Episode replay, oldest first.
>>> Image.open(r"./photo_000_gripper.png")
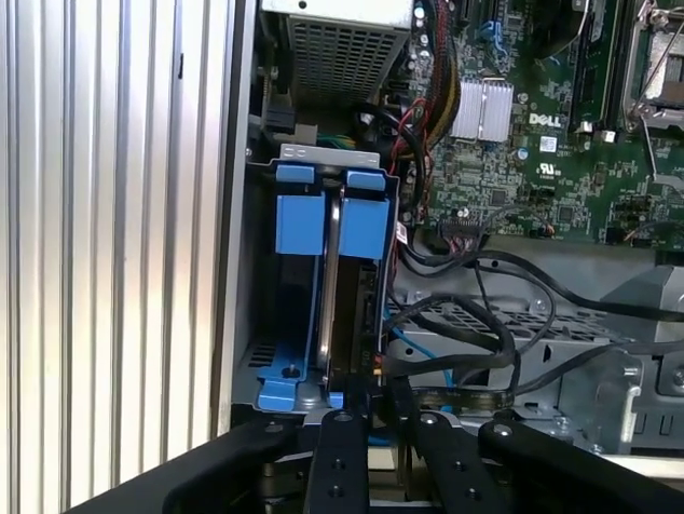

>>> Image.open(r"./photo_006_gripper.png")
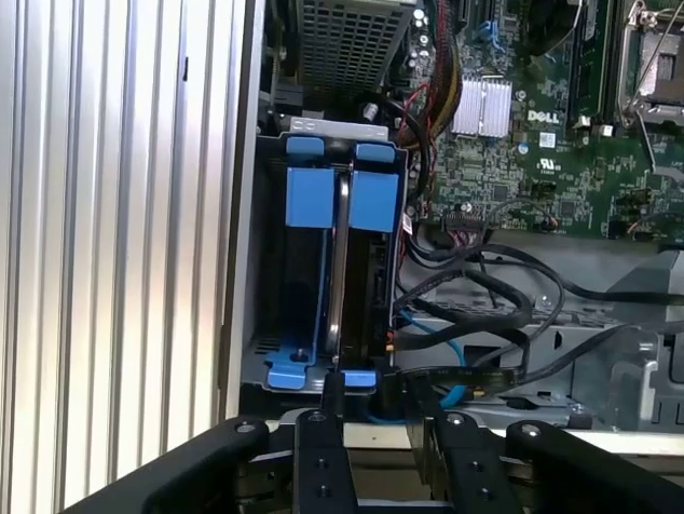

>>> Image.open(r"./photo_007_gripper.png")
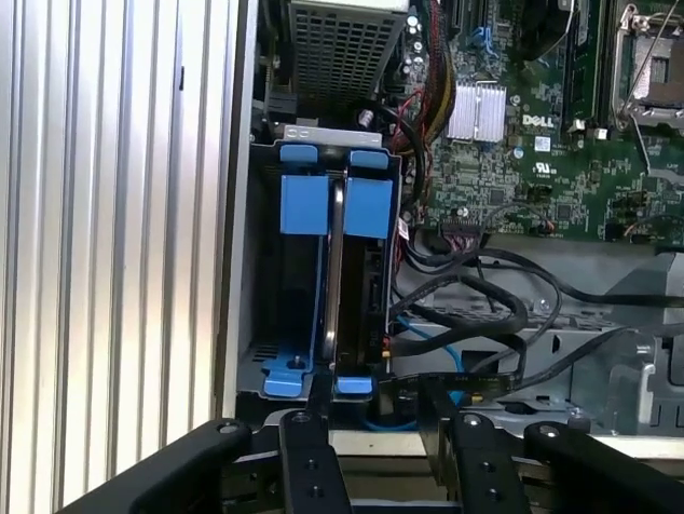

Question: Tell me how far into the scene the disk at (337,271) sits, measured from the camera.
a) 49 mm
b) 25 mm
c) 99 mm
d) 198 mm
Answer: d) 198 mm

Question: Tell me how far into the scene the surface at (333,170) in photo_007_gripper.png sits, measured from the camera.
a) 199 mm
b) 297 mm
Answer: a) 199 mm

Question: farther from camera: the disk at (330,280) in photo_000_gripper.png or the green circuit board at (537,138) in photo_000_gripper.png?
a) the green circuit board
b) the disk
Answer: a) the green circuit board

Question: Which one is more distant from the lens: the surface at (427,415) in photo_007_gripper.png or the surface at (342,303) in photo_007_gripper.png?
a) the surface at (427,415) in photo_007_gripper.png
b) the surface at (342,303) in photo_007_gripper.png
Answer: b) the surface at (342,303) in photo_007_gripper.png

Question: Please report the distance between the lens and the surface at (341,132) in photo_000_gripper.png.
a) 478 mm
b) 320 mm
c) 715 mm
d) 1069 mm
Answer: b) 320 mm

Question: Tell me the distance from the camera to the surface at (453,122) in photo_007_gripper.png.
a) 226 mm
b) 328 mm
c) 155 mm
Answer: b) 328 mm

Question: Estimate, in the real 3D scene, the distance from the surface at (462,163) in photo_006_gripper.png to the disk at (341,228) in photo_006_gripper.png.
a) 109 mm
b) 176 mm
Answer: b) 176 mm

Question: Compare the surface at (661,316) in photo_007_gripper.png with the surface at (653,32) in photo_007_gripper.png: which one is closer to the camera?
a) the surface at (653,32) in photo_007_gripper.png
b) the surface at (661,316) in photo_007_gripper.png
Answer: b) the surface at (661,316) in photo_007_gripper.png

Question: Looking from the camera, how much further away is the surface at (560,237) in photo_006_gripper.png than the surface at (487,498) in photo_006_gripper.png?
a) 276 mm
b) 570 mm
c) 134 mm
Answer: a) 276 mm

